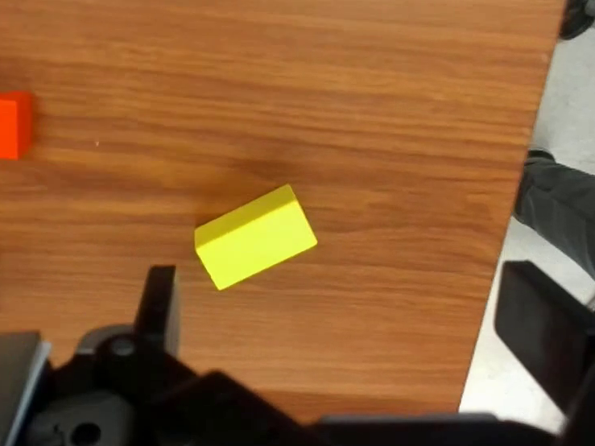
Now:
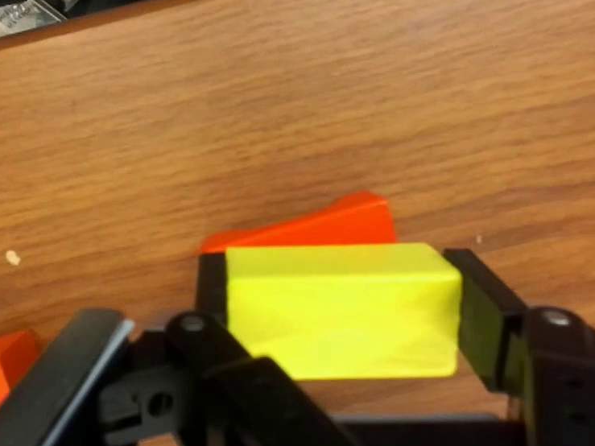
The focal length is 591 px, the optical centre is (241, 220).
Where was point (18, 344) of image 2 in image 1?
out of view
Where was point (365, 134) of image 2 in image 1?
[35, 53]
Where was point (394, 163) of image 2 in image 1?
[51, 78]
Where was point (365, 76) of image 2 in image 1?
[41, 14]
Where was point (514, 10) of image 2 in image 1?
[147, 2]
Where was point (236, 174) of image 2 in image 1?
out of view
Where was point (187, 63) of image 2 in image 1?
out of view
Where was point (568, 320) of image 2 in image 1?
on the gripper
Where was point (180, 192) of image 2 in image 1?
out of view
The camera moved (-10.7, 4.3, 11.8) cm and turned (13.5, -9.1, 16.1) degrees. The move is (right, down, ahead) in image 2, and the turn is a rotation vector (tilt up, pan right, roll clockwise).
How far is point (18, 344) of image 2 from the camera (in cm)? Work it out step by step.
In image 1: out of view, so can't triangulate
Estimated depth ≈ 20.3 cm
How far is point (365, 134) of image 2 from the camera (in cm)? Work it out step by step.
In image 1: (35, 53)
Lens distortion: small
With the camera's turn undone = (35, 53) rotated by (-13.5, 9.1, -16.1) degrees = (122, 245)
Disparity in x = 122 − 365 = -243 px
Pixels from centre = 122 − 241 = -119 px
Depth = (focal length × move right − pixels from centre × move ahead) / disparity = (591 × (-10.7) − (-119) × 11.8) / (-243) = (-6323.7 − (-1404.2)) / (-243) = -4919.5 / (-243) = 20.2 cm
